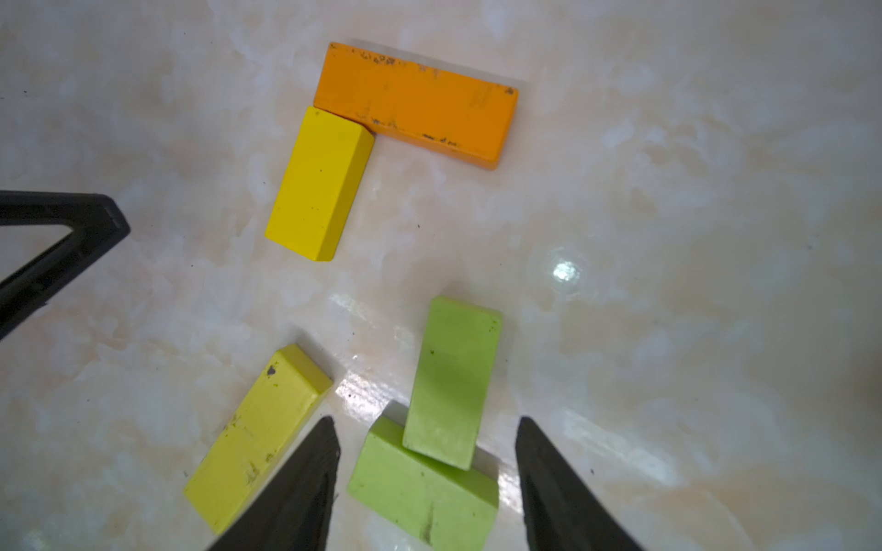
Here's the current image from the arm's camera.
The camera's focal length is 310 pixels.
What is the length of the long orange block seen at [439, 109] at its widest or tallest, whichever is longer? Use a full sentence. At full length, the long orange block seen at [439, 109] measures close to 3.4 inches.
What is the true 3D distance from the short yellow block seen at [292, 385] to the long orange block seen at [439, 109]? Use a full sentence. The distance from the short yellow block seen at [292, 385] to the long orange block seen at [439, 109] is 5.2 inches.
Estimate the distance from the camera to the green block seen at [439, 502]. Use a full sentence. Seen from the camera, the green block seen at [439, 502] lies at a depth of 5.0 inches.
